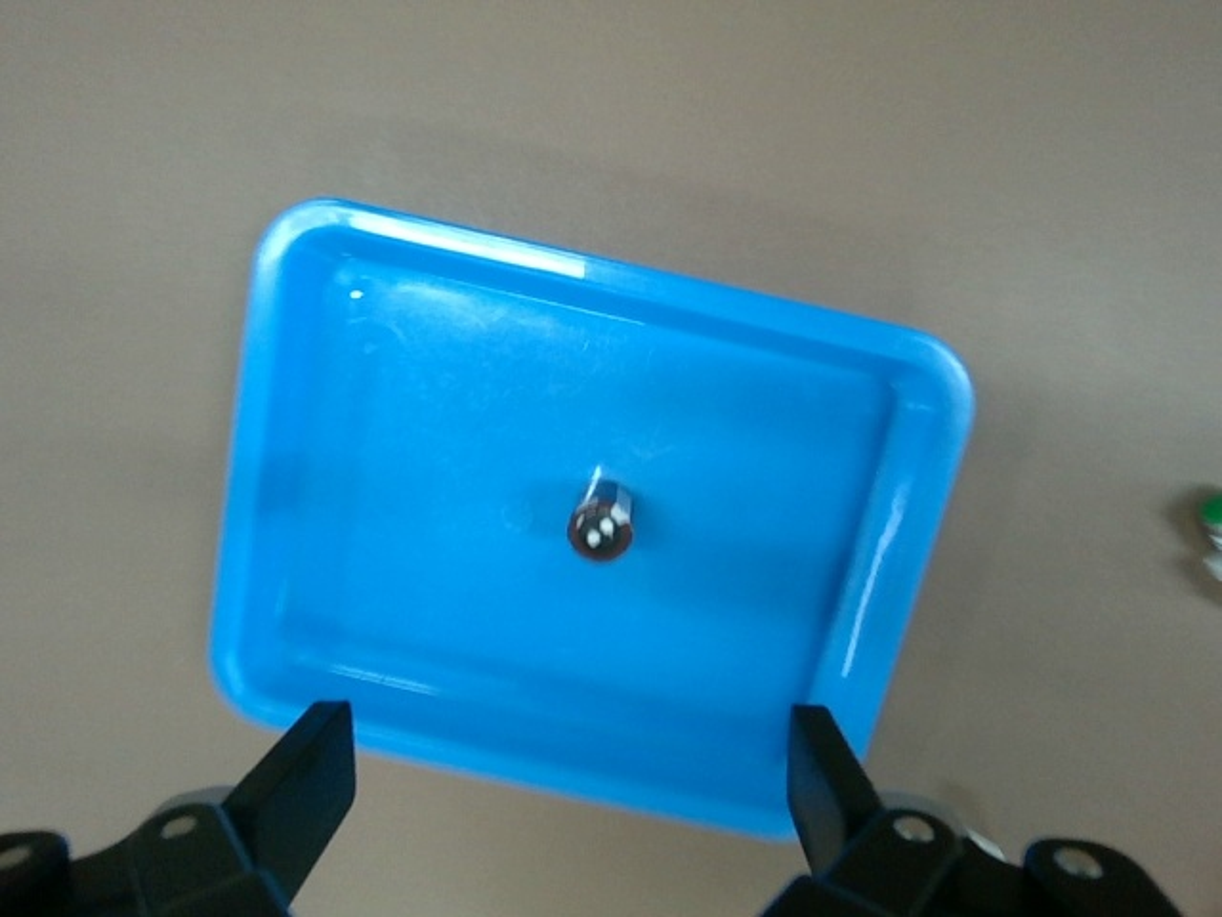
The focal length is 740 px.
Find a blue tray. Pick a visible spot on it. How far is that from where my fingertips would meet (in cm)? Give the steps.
Where the fingertips would meet: at (570, 746), depth ≈ 16.4 cm
Blue tray: at (443, 377), depth ≈ 36.5 cm
Forward = object depth − fingertip depth = 36.5 − 16.4 = 20.1 cm
Right of the fingertips ≈ -7.5 cm
Down from the fingertips ≈ -10.6 cm
Distance = √(forward² + right² + down²) = √(20.1² + (-7.5)² + (-10.6)²) = 23.9 cm
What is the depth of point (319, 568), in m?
0.39
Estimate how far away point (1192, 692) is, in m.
0.39
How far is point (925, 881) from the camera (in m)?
0.09
